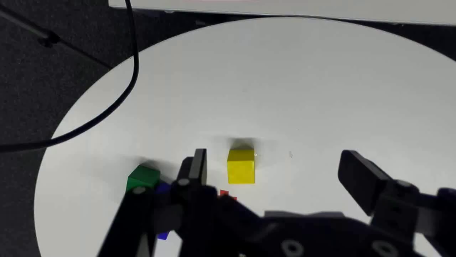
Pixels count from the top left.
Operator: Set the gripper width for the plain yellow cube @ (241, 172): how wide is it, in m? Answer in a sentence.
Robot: In reality, the plain yellow cube @ (241, 172) is 0.049 m wide.
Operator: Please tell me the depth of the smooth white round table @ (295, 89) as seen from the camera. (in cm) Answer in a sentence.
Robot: The smooth white round table @ (295, 89) lies at roughly 43.6 cm from the camera.
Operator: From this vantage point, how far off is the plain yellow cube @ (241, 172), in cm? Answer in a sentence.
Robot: The estimated depth of the plain yellow cube @ (241, 172) from the camera is 44.6 cm.
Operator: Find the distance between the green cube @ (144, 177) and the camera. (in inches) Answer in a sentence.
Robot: The estimated depth of the green cube @ (144, 177) from the camera is 19.4 in.
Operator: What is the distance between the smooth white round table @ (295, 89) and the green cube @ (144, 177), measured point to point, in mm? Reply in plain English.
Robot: Straight-line distance, the smooth white round table @ (295, 89) to the green cube @ (144, 177): 340 mm.
